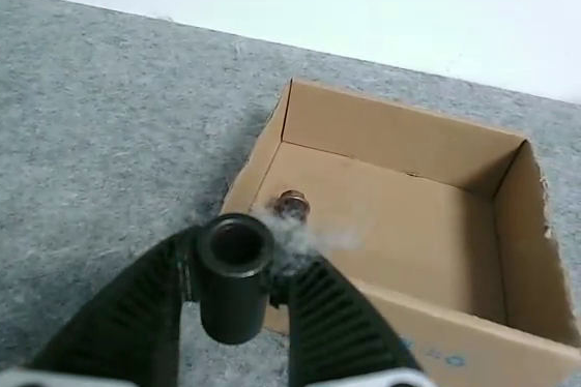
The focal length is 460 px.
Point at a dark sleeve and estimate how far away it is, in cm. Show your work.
Pixel: (231, 280)
Edge pixels: (179, 273), (270, 282)
Span in pixels = sqrt((270 - 179)^2 + (282 - 273)^2) = 91 px
Actual span ≈ 2.2 cm
Distance from the camera = focal length * actual span / span in pixels = 460 * 2.2 / 91 = 11.1 cm
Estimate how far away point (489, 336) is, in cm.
17.9
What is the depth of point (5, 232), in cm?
25.1
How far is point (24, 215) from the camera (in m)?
0.26
